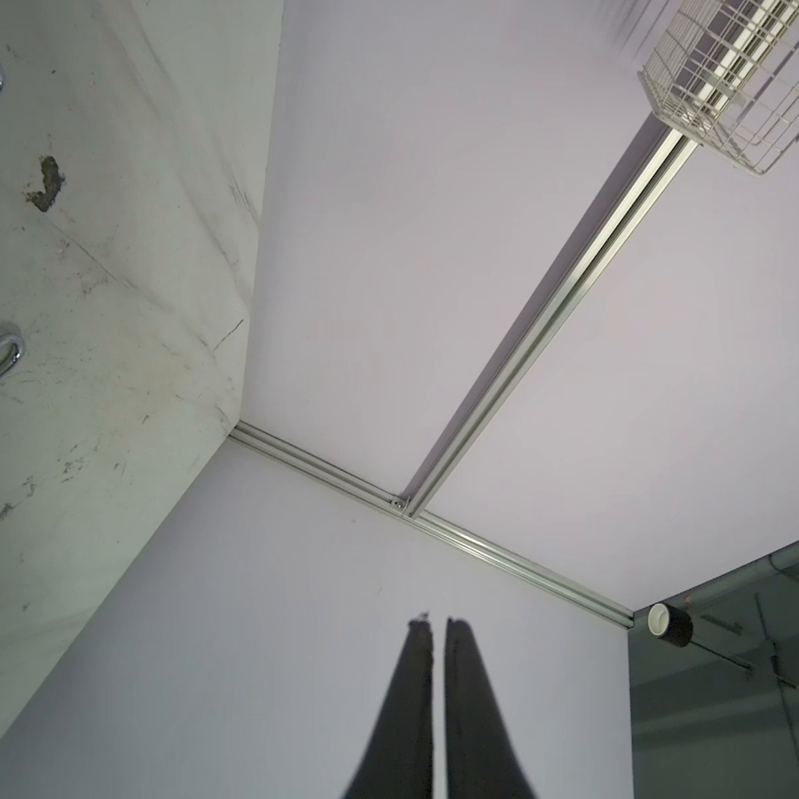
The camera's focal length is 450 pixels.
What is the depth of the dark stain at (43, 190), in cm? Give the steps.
True size ≈ 2.8 cm
Edge pixels: (36, 206), (56, 162)
Apparent size = √((56 − 36)² + (206 − 162)²) = 48 px
Distance from the camera = focal length × true size ÷ apparent size = 450 × 2.8 ÷ 48 = 26.2 cm
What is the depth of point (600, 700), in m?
0.902
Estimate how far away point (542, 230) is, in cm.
52.2
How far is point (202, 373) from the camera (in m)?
0.611
